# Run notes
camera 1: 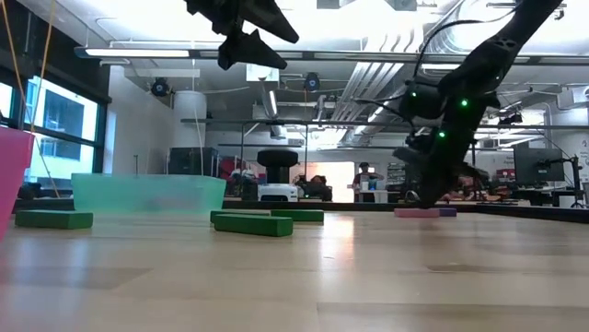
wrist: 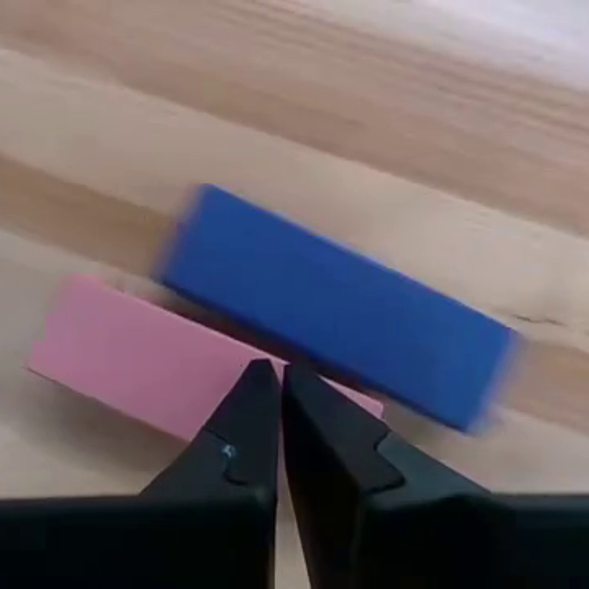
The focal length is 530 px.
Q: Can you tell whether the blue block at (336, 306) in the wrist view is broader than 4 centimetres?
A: no
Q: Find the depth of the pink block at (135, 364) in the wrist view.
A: 10 centimetres
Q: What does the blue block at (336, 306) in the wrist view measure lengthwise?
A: 7 centimetres
